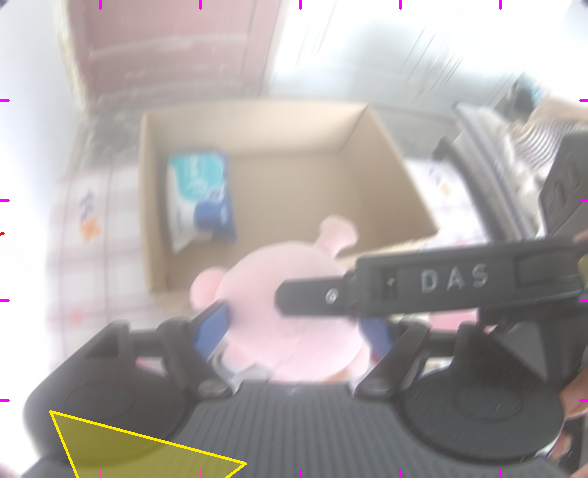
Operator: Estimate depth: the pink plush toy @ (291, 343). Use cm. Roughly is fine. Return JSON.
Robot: {"answer_cm": 14}
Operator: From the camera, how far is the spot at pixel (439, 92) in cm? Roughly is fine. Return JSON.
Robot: {"answer_cm": 124}
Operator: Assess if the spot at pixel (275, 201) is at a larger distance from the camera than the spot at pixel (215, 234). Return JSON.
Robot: {"answer": true}
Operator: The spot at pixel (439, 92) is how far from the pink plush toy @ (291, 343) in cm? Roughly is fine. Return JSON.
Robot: {"answer_cm": 163}
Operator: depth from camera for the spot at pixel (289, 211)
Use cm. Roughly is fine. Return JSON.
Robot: {"answer_cm": 37}
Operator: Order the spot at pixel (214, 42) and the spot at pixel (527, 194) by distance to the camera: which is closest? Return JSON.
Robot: {"answer": "spot at pixel (527, 194)"}
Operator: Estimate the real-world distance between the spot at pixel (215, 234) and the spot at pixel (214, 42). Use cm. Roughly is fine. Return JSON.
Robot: {"answer_cm": 87}
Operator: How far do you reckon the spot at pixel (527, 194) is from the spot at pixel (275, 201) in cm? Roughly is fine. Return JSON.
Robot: {"answer_cm": 54}
